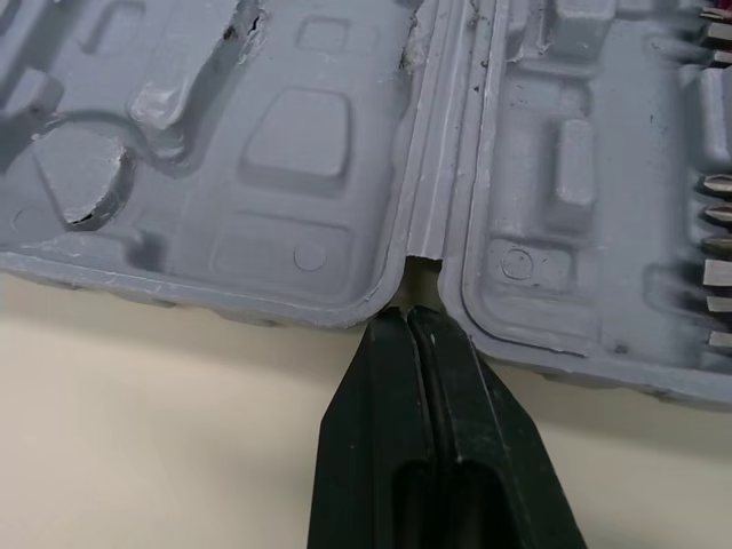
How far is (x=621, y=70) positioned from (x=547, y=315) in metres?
0.077

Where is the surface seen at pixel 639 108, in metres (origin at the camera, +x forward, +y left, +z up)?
(0.120, -0.073, 0.046)

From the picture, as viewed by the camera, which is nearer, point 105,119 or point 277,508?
point 277,508

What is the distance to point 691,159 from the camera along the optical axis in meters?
0.114

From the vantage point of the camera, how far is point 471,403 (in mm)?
63

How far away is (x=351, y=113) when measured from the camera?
12.4 centimetres

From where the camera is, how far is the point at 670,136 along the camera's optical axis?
4.62 inches

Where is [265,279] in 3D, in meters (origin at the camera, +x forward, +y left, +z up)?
(0.107, 0.025, -0.001)

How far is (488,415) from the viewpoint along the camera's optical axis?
6.2 centimetres

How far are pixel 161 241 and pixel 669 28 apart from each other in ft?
0.498

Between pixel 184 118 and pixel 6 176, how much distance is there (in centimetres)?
5.1

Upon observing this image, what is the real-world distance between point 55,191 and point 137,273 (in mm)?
38

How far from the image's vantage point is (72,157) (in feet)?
0.388

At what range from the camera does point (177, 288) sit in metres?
0.096

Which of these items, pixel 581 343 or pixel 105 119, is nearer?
pixel 581 343

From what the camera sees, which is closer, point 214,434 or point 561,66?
point 214,434

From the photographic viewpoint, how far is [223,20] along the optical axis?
0.428 feet

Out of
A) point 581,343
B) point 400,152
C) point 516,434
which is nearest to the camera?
point 516,434

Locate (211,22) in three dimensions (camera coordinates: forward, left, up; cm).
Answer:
(12.8, 4.6, 7.4)

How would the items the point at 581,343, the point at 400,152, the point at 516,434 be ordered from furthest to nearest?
the point at 400,152 → the point at 581,343 → the point at 516,434

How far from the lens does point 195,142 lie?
12.0 cm

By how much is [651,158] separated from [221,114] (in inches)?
4.52
